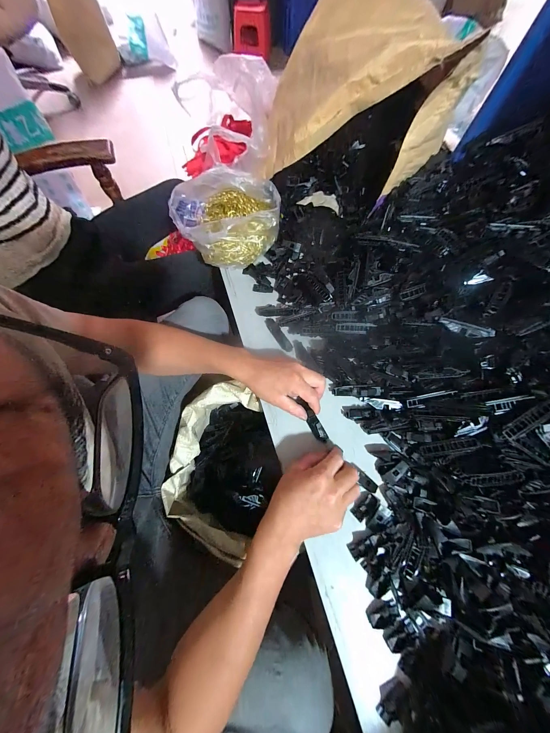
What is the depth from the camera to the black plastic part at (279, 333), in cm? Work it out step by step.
Edges: (267, 317), (290, 352)
Actual size parallel to the image plane: about 8.2 cm
Apparent size = sqrt((290 - 267)^2 + (352 - 317)^2) = 42 px
Focal length: about 240 px
Distance = focal length * actual size / apparent size = 240 * 8.2 / 42 = 46.9 cm
